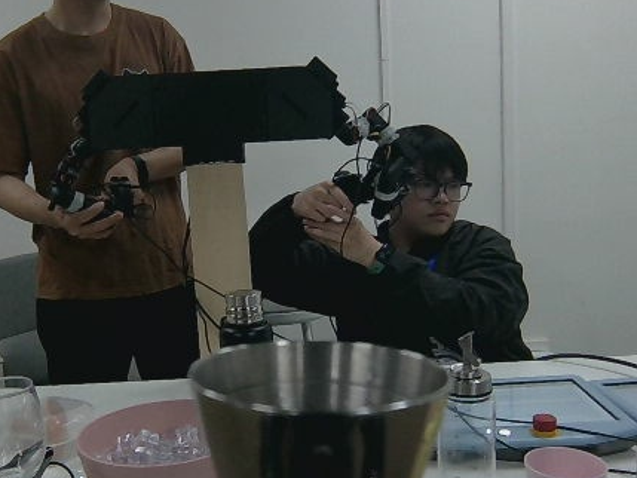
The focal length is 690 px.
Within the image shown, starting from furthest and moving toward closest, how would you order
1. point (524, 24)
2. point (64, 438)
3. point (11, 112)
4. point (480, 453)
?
point (524, 24)
point (11, 112)
point (64, 438)
point (480, 453)

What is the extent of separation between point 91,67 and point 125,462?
3.185ft

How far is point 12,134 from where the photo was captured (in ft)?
4.647

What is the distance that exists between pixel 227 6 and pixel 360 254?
59.08 inches

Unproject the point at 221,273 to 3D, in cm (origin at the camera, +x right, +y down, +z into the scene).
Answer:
(-16.2, 5.9, 115.0)

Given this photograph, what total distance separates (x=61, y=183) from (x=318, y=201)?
1.556 feet

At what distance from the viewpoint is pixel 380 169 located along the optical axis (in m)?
1.253

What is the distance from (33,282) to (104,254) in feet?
2.514

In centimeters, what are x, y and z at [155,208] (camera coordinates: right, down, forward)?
(-35.9, -6.7, 149.6)

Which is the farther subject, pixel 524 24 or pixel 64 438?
pixel 524 24

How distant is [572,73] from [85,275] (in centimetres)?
195.0

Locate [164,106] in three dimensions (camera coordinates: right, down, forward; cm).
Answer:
(-25.3, -21.8, 112.0)

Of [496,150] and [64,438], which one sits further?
[496,150]

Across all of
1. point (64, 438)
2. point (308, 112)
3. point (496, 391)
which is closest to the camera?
point (64, 438)

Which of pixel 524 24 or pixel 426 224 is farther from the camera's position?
pixel 524 24

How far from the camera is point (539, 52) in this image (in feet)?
8.541

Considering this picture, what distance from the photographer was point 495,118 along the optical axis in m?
2.631

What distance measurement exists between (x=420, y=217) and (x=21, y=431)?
105.9 centimetres

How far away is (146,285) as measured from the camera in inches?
59.52

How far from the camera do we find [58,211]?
1.323 meters

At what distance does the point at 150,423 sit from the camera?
2.764 ft

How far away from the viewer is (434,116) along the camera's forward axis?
2.609 m

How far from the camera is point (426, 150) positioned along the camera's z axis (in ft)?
4.814
